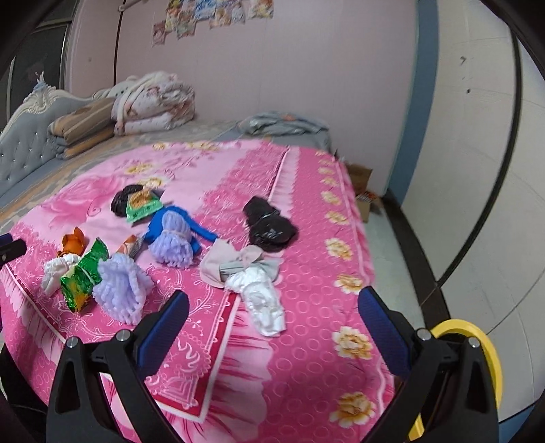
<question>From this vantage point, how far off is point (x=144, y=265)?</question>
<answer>Roughly 24.7 cm</answer>
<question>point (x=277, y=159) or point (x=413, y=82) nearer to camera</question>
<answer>Point (x=277, y=159)</answer>
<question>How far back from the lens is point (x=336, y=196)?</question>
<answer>Roughly 48.9 cm</answer>
